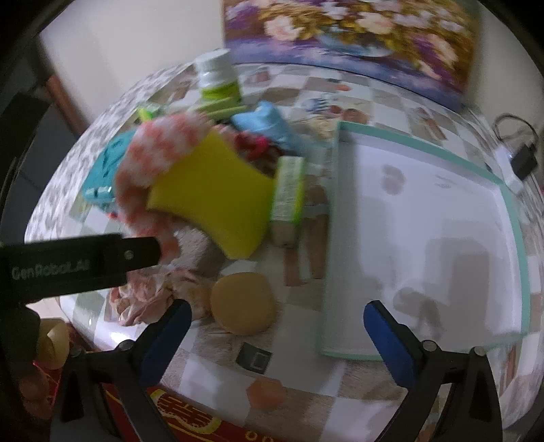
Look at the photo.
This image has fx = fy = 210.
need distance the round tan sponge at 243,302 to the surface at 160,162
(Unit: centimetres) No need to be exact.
around 11 cm
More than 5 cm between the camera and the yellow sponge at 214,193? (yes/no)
yes
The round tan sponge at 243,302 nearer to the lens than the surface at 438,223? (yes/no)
yes
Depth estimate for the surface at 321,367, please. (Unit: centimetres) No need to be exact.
around 14 cm
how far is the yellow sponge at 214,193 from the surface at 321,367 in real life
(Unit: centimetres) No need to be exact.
around 15 cm
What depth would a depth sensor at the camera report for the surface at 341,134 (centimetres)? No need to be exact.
around 22 cm
